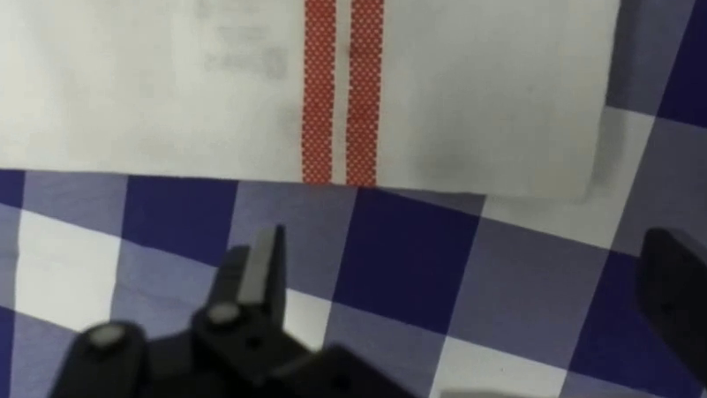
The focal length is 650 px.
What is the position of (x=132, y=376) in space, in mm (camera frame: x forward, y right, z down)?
(98, -33, 27)

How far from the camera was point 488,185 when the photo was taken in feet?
0.68

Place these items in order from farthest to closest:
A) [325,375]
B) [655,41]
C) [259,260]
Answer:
[655,41] > [259,260] > [325,375]

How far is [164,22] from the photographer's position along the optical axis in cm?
21.1

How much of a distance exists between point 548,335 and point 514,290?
0.76 inches

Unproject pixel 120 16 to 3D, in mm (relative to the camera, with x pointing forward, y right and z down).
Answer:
(213, -78, -61)

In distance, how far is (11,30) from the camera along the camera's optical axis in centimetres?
22.1

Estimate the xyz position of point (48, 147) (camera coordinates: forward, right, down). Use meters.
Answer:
(0.232, -0.111, -0.019)

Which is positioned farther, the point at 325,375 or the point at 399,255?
the point at 399,255

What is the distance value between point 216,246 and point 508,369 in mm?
111

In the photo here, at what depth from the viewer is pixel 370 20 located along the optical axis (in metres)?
0.20

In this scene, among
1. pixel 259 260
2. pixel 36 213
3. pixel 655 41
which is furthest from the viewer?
pixel 36 213

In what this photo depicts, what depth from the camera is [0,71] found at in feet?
0.74

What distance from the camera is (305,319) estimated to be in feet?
0.77

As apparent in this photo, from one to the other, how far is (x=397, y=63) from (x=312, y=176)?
0.05 m

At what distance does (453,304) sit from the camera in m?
0.22

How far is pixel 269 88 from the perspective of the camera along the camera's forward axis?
21.2 centimetres

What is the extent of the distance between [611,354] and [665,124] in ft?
0.25

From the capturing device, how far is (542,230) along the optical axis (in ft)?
0.69

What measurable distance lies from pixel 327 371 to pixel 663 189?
0.482 feet

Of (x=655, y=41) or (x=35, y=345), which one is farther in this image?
(x=35, y=345)

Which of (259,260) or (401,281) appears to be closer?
(259,260)

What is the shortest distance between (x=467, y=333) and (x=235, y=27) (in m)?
0.13
